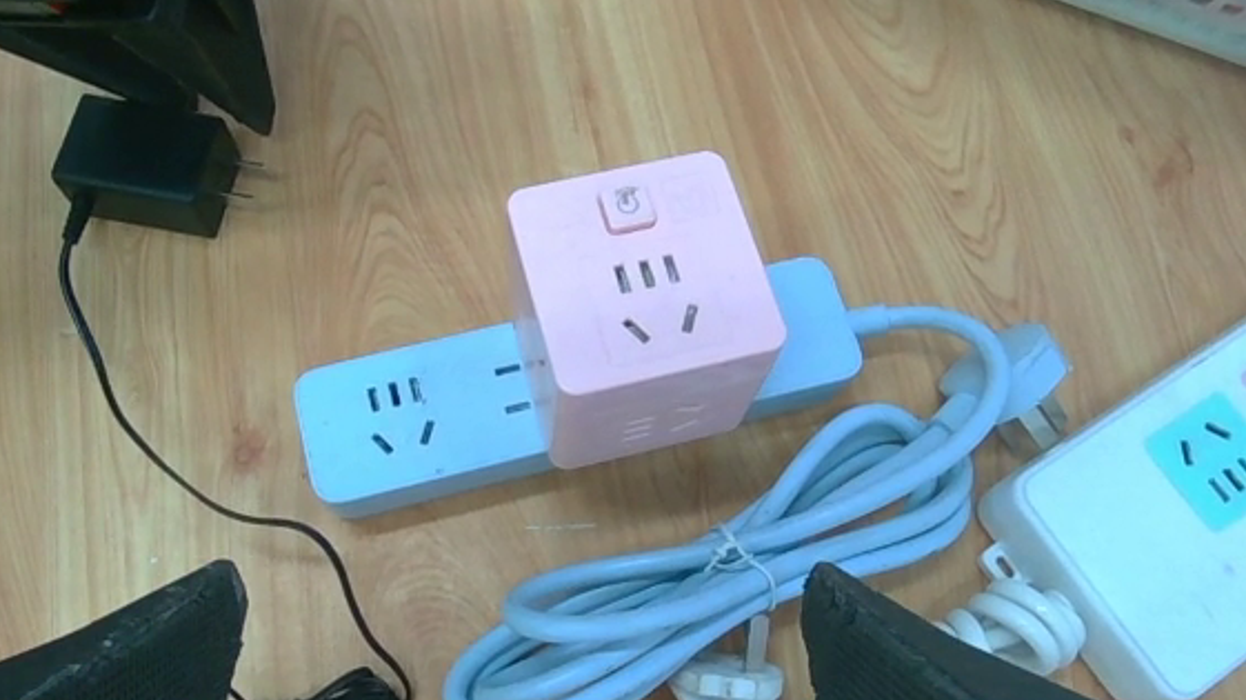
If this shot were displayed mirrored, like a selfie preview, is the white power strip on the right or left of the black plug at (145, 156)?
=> left
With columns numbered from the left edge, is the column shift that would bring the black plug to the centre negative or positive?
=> positive
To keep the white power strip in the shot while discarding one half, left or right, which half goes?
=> left
